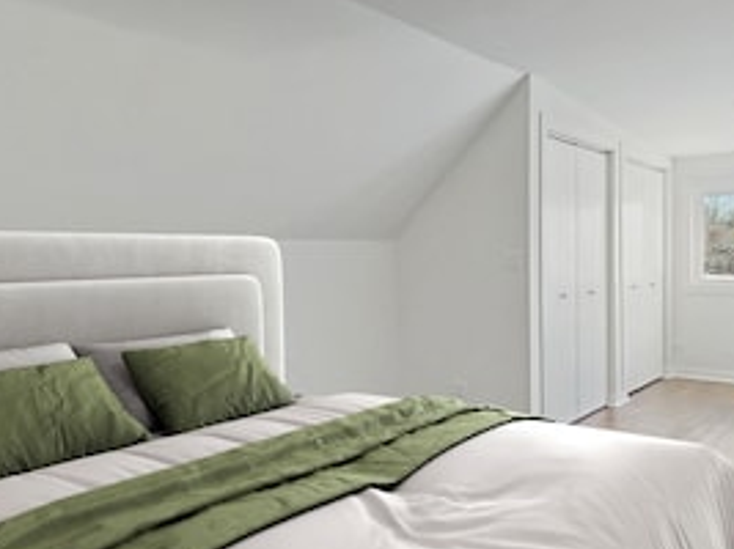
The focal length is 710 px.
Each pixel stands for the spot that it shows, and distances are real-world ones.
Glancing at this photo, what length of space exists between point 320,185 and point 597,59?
167 centimetres

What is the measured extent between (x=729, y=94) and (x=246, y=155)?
318 centimetres

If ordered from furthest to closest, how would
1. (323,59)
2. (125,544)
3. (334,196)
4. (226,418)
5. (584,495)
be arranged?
(334,196), (323,59), (226,418), (584,495), (125,544)

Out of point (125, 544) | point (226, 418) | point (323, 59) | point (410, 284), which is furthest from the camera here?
point (410, 284)

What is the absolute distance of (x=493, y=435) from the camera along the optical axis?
7.77ft

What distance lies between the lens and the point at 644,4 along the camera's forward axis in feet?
9.88

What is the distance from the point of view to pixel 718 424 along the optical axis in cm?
502

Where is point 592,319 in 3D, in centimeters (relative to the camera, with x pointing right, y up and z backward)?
(167, -33, -527)

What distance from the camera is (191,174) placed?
10.7 feet

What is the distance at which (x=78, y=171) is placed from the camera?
2.84 m

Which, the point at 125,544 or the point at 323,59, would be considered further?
the point at 323,59

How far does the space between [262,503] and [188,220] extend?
2.08m

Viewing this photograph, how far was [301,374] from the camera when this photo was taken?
4270 millimetres

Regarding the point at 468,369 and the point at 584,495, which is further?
the point at 468,369

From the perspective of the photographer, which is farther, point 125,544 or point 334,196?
point 334,196

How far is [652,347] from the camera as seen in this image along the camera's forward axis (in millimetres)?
6659

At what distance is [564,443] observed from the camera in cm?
222

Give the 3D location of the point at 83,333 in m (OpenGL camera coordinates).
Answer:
(-1.15, -0.24, -2.94)

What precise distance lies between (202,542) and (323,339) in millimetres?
2954

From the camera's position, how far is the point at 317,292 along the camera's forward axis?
14.6 ft

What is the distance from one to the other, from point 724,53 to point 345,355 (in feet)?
9.12

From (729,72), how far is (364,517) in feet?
11.8

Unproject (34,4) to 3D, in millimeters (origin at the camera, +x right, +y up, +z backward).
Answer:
(-1065, 871, -2274)
